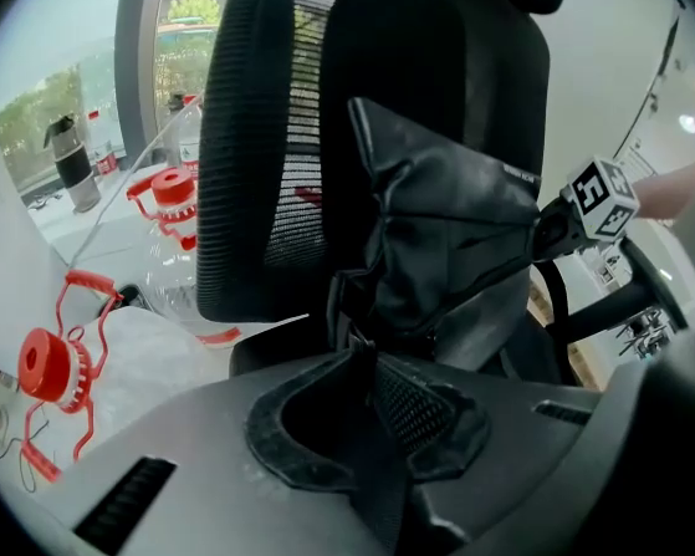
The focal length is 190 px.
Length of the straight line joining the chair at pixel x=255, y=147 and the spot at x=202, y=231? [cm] Approximately 6.0cm
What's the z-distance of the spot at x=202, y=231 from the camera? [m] Approximately 0.097m
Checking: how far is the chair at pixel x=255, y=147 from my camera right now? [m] Approximately 0.083m
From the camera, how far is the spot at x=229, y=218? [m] Approximately 0.098m
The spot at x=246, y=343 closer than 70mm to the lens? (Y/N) N
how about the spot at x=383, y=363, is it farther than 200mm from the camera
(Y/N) N
